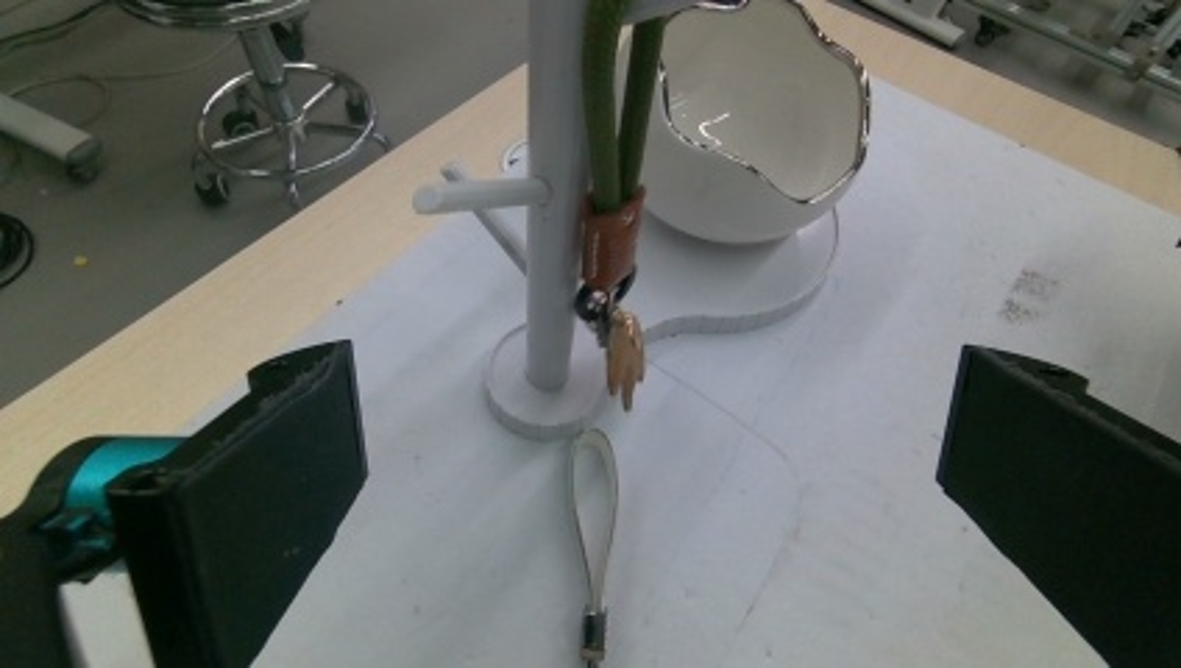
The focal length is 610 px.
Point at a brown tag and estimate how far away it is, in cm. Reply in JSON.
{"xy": [608, 229], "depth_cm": 17.7}
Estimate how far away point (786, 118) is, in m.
0.339
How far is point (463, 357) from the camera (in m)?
0.296
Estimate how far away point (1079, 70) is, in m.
1.662
